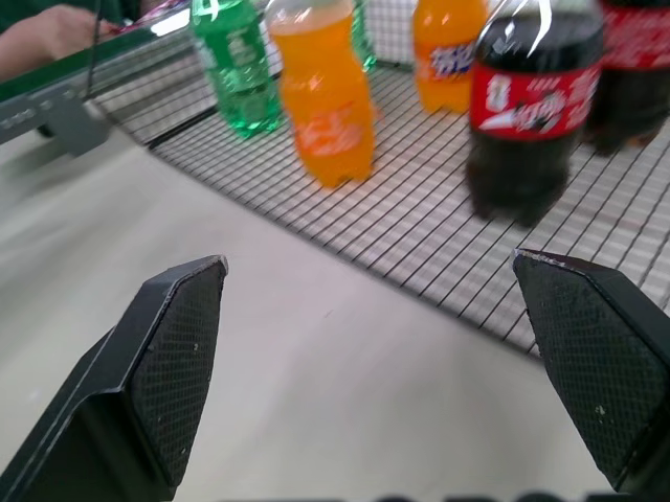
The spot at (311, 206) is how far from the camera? 12.9 inches
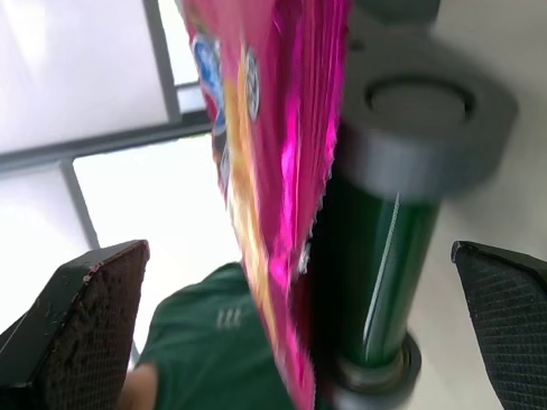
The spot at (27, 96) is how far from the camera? 35.7 inches
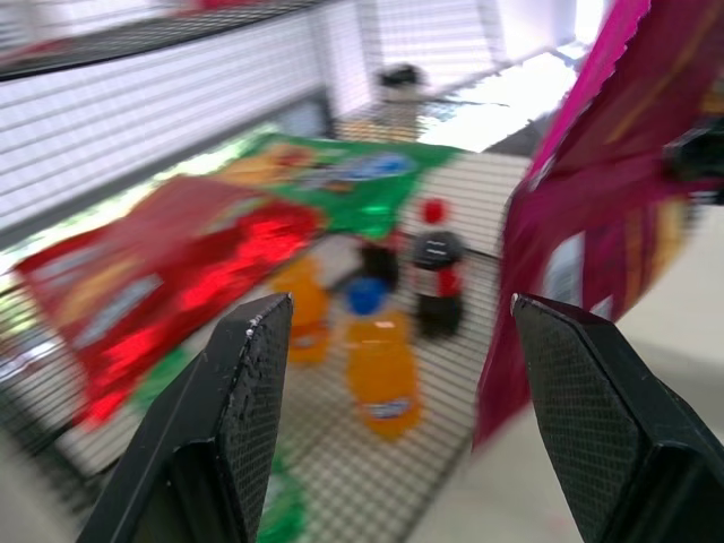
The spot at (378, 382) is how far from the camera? 14.2 inches
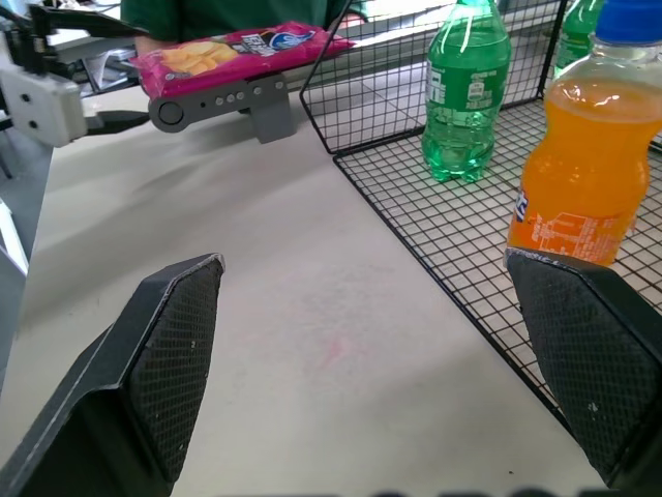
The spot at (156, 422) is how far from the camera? 2.5 inches
